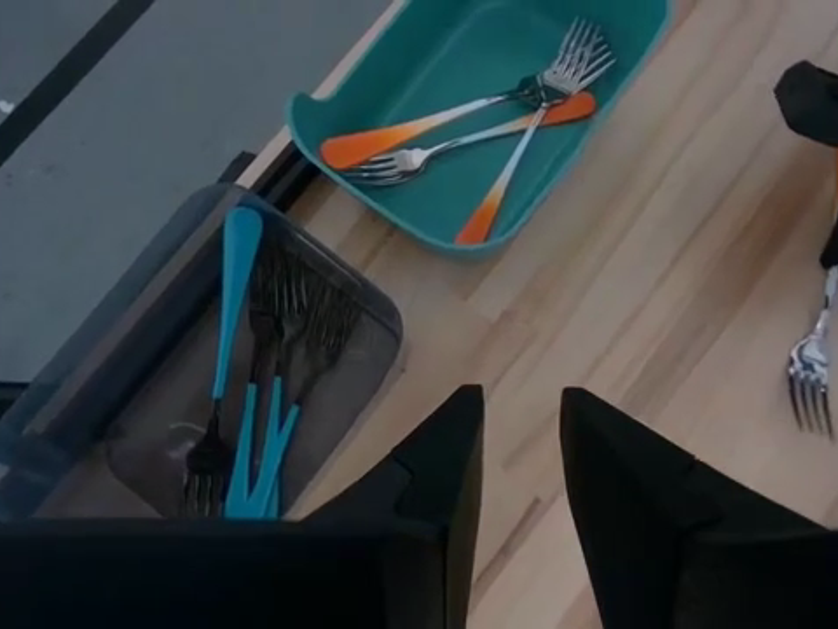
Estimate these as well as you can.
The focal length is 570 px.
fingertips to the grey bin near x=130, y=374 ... 31.8 centimeters
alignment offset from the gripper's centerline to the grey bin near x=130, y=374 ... 22.2 centimeters left, 9.1 centimeters down
